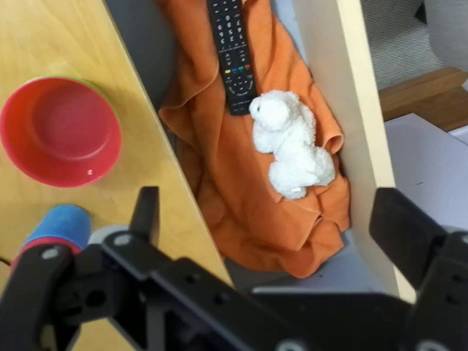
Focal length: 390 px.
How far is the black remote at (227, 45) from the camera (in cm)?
60.3
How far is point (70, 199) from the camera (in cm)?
48.2
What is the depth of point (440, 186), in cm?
99.8
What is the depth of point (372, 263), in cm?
74.5
